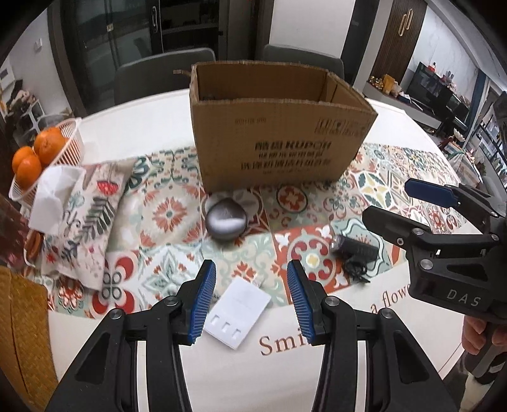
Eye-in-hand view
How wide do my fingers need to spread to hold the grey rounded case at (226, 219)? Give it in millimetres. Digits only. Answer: 54
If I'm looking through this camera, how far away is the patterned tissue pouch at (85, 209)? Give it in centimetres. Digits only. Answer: 19.1
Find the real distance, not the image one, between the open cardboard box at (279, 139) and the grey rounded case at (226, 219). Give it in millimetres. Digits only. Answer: 114
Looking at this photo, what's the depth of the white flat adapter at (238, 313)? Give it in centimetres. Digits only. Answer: 19.1
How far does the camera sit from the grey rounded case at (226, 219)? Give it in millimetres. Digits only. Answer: 236
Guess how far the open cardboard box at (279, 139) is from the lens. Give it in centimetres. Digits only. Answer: 21.1
